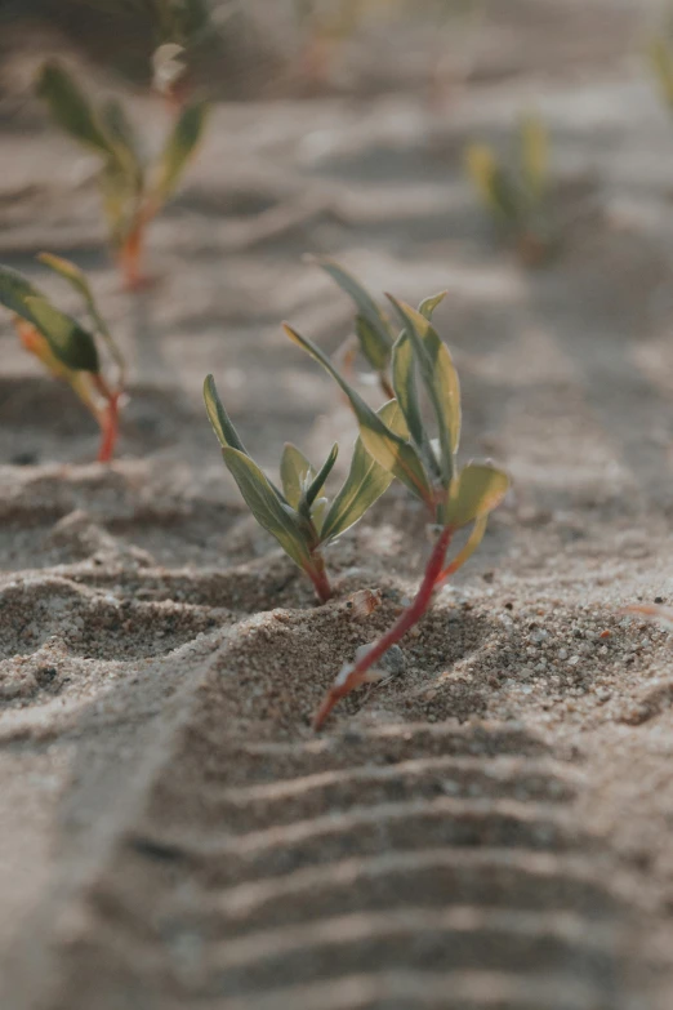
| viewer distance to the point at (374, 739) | 21.4 centimetres. |
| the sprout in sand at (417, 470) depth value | 22.2 centimetres. |
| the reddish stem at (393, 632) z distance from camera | 22.1 centimetres. |
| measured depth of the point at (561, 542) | 28.0 centimetres. |
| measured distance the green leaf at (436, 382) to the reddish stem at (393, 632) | 4.2 centimetres. |
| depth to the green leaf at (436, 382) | 22.1 centimetres. |
